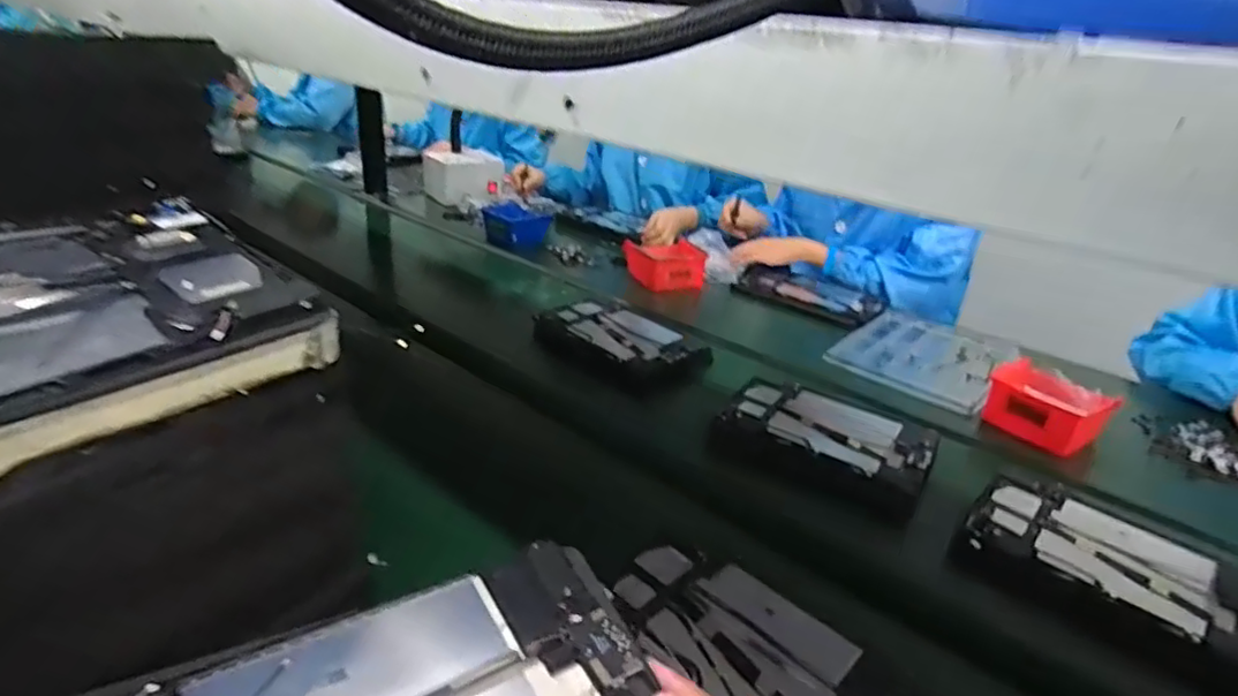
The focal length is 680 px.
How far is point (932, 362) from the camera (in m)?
1.07
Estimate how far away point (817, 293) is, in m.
1.25
